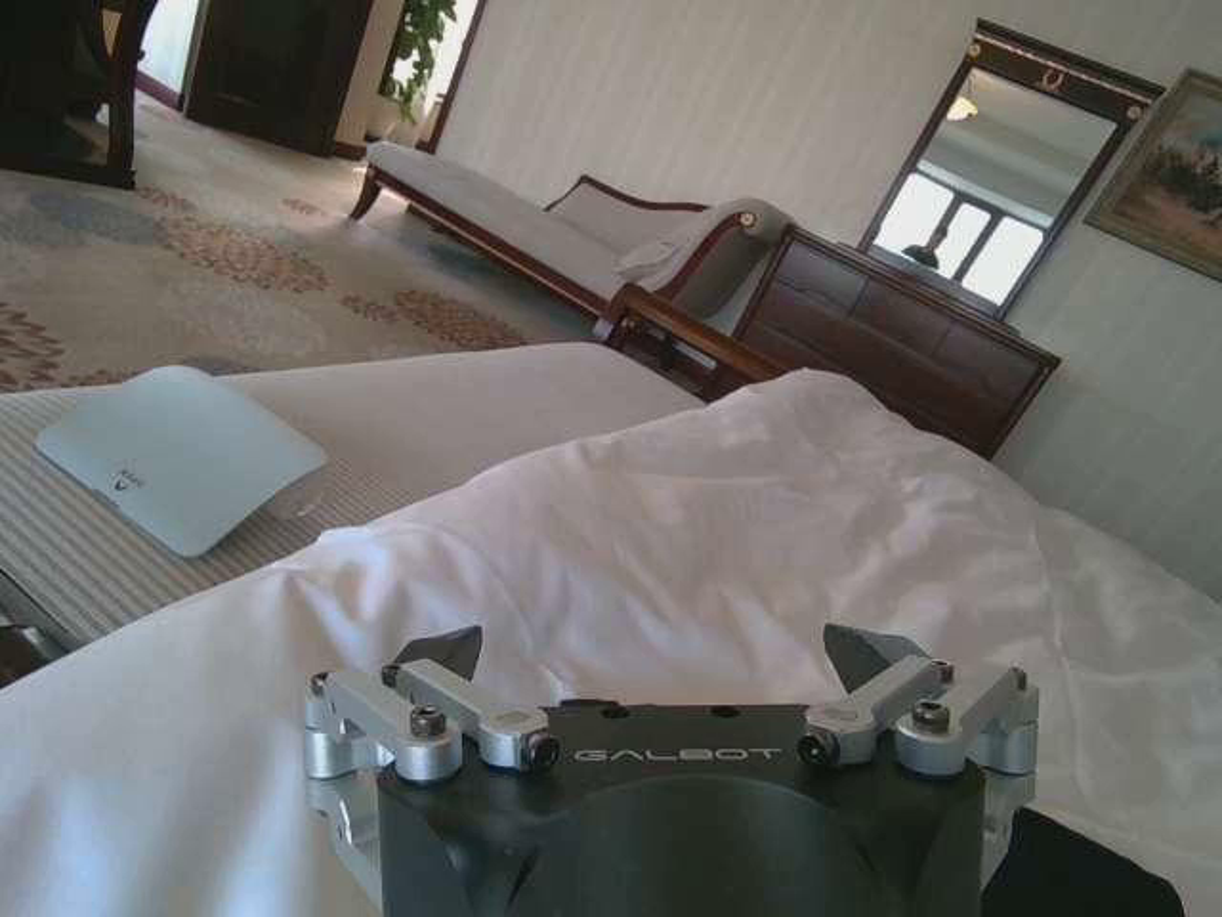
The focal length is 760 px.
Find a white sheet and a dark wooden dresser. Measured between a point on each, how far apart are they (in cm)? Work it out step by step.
White sheet: at (663, 562), depth ≈ 51.5 cm
Dark wooden dresser: at (837, 310), depth ≈ 292.5 cm
Difference in the image plane ≈ 107.3 cm
Depth difference = 292.5 - 51.5 = 241.0 cm
Distance = √(difference in the image plane² + depth difference²) = √(107.3² + 241.0²) = 263.8 cm
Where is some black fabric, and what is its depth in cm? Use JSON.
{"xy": [1058, 874], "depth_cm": 40.9}
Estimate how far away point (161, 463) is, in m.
0.621
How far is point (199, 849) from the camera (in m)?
0.218
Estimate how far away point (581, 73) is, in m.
3.584
